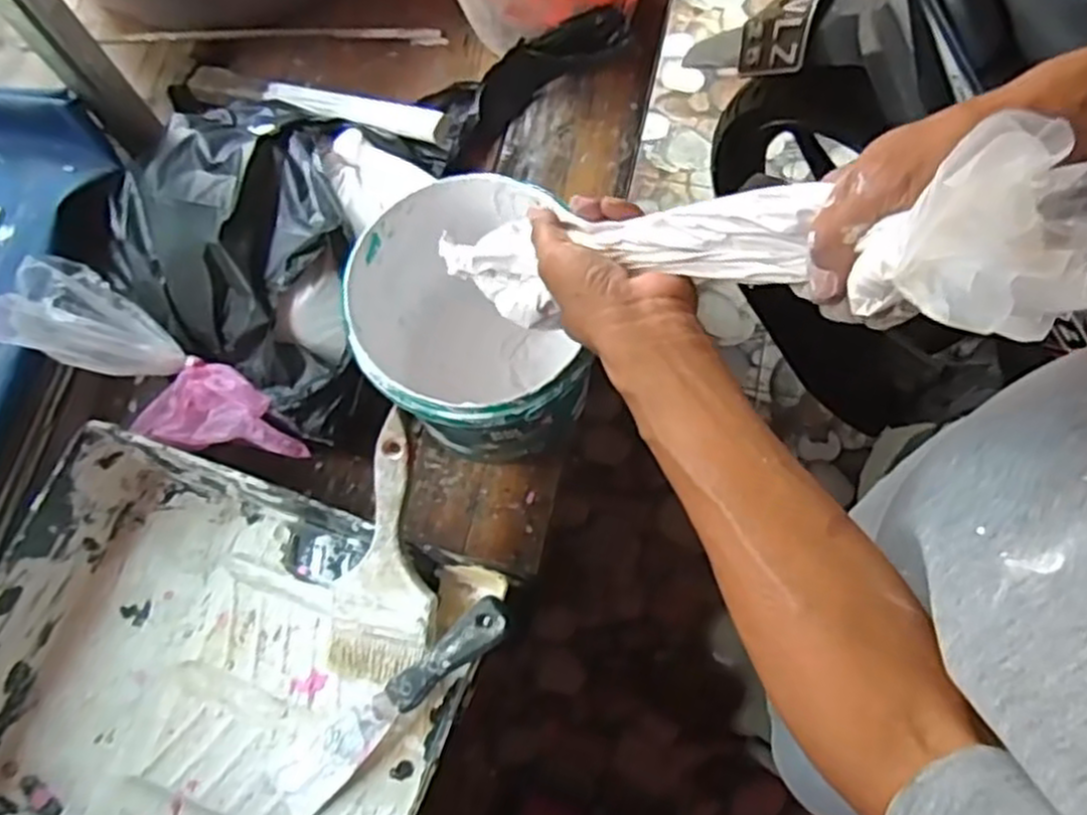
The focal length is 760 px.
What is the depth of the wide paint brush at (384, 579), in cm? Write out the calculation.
Edge pixels: (396, 408), (374, 686)
Real size across the line of sight ~ 19.3 cm
Apparent size = sqrt((396 - 374)**2 + (686 - 408)**2) = 279 px
Distance from the camera = focal length * real size / apparent size = 760 * 19.3 / 279 = 52.6 cm
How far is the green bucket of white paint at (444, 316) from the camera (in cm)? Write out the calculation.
Edge pixels: (472, 173), (472, 457)
Real size across the line of sight ~ 20.6 cm
Apparent size = 457 - 173 = 284 px
Distance from the camera = focal length * real size / apparent size = 760 * 20.6 / 284 = 55.1 cm
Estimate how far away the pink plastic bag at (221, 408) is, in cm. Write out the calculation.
Edge pixels: (135, 418), (310, 455)
Real size across the line of sight ~ 13.5 cm
Apparent size = sqrt((310 - 135)**2 + (455 - 418)**2) = 179 px
Distance from the camera = focal length * real size / apparent size = 760 * 13.5 / 179 = 57.3 cm
